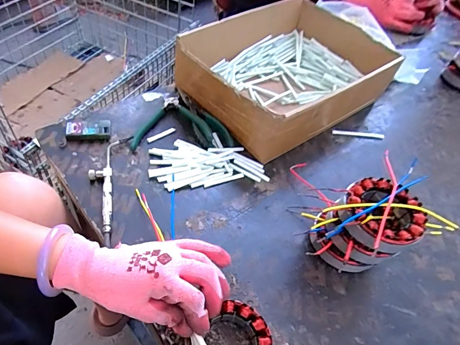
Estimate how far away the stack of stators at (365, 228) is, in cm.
39.8
